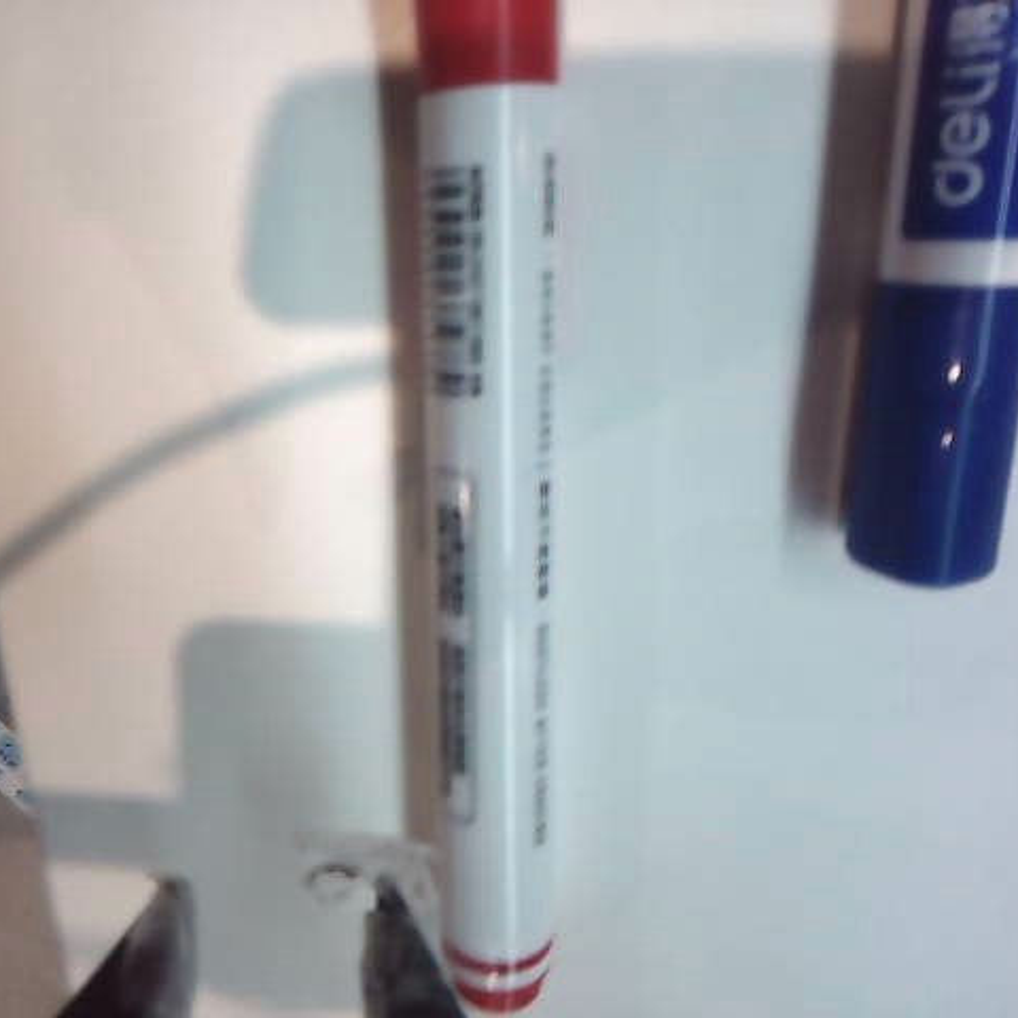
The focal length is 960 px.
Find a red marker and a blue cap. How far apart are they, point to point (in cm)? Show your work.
Red marker: pixel (486, 488), depth ≈ 10.8 cm
Blue cap: pixel (957, 317), depth ≈ 9.9 cm
Offset in the image plane ≈ 5.0 cm
Depth offset = 10.8 − 9.9 = 0.9 cm
Total distance = √(offset in the image plane² + depth offset²) = √(5.0² + 0.9²) = 5.1 cm
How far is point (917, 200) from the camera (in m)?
0.099
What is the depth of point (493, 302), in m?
0.102
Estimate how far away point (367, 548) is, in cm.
13.0
